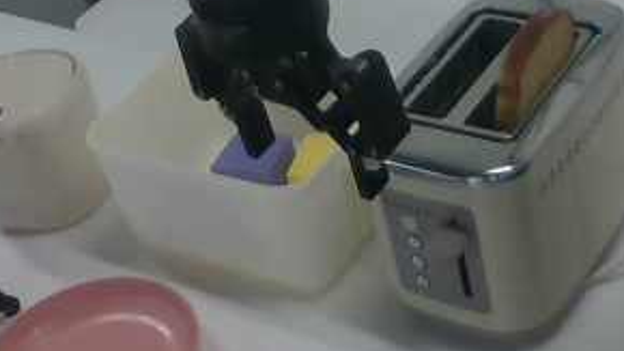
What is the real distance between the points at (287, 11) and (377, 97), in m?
0.072
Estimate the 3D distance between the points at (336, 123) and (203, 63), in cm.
10.3
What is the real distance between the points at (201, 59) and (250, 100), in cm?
4.5
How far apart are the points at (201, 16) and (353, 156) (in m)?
0.122
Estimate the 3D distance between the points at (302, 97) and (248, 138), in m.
0.095
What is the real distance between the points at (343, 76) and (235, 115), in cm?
12.6
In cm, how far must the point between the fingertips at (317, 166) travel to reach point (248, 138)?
4.8
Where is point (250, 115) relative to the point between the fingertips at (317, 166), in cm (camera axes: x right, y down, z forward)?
-4.2, -3.2, 0.8
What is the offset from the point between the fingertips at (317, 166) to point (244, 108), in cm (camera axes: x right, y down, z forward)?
-4.5, -3.6, 0.3
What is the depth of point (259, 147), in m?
0.831
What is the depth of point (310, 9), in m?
0.707
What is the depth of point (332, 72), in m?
0.721
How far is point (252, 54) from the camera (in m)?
0.707
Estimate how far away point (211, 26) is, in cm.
70.5
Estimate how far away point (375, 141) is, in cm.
72.4
